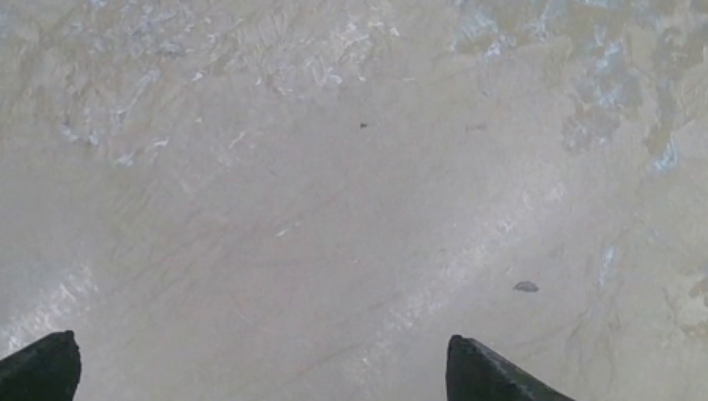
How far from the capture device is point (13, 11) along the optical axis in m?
0.309

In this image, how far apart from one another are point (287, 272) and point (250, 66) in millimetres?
105

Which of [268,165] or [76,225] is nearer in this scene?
[76,225]

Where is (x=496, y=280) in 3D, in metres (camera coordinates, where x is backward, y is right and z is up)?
(-0.373, 0.076, -0.044)

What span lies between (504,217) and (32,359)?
0.963ft

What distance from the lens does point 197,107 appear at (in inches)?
13.04

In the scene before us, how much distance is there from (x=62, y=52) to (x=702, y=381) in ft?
1.304

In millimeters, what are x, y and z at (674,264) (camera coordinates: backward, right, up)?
(-404, 184, -38)

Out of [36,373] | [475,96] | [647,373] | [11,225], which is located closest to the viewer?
[36,373]

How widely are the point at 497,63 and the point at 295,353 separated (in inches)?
7.42

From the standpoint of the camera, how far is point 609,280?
0.392m

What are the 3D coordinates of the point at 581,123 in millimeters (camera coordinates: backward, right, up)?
(-389, 125, 42)

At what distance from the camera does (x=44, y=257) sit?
30.9cm

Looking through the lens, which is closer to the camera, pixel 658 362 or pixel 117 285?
pixel 117 285

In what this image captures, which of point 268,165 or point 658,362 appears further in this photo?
point 658,362

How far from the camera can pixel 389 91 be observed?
0.359 metres

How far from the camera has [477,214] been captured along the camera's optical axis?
14.60 inches

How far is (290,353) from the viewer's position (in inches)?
13.41

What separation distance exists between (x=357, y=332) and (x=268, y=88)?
0.133 m

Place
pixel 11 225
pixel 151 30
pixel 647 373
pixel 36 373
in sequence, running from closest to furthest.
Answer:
pixel 36 373
pixel 11 225
pixel 151 30
pixel 647 373

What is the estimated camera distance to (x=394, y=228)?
0.357 metres

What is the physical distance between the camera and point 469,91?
371 millimetres

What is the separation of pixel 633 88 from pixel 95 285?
0.311 metres
